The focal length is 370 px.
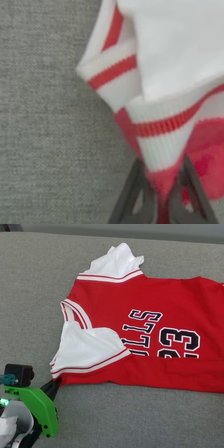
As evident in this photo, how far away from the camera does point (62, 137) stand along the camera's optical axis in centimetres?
13.3

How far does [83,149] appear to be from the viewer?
133 millimetres

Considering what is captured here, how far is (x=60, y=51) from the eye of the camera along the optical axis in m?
0.142

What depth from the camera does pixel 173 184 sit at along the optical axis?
0.090 metres

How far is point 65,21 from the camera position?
14.5cm

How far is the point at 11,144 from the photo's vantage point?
131mm

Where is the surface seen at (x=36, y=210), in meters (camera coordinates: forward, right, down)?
(0.126, -0.025, 0.033)

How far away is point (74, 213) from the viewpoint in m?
0.127

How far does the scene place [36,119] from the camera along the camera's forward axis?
134mm

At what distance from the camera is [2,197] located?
127 mm
